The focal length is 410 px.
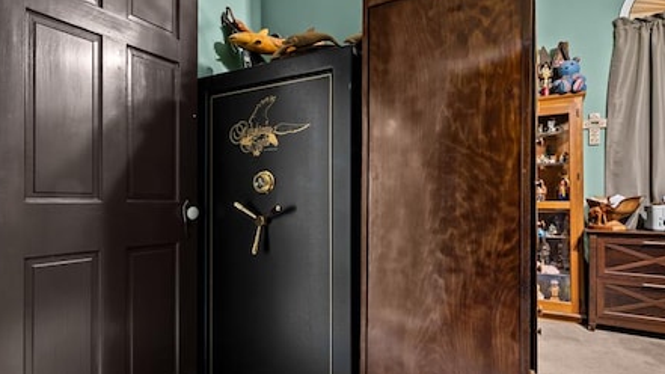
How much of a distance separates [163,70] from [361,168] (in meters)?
0.93

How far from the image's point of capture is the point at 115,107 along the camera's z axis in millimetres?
1461

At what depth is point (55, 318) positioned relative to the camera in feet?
4.05

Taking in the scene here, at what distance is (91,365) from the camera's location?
1333mm

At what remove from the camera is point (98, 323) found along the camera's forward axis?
137 centimetres

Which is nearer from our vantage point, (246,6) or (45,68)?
(45,68)

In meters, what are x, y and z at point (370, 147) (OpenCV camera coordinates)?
(0.12, -0.14, 1.52)

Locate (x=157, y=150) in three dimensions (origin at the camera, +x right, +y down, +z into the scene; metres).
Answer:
(-0.74, -0.15, 1.64)

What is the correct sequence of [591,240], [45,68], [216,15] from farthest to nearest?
[591,240], [216,15], [45,68]

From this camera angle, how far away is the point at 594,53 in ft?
13.2

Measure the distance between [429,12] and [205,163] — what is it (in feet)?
3.59

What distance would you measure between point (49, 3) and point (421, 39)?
124cm

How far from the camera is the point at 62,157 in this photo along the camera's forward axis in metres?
1.28

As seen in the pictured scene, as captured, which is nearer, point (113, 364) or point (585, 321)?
point (113, 364)

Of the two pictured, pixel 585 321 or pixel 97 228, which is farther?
pixel 585 321

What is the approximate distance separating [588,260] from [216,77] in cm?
325

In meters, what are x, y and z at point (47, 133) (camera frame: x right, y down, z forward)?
(-0.94, -0.18, 1.24)

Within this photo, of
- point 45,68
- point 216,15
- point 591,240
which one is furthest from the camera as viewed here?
point 591,240

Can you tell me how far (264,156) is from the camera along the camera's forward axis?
5.64 feet

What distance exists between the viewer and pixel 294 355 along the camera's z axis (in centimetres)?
161

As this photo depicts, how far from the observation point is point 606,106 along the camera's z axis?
12.9 feet

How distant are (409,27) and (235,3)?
1.31 m

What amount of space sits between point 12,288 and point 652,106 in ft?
14.8
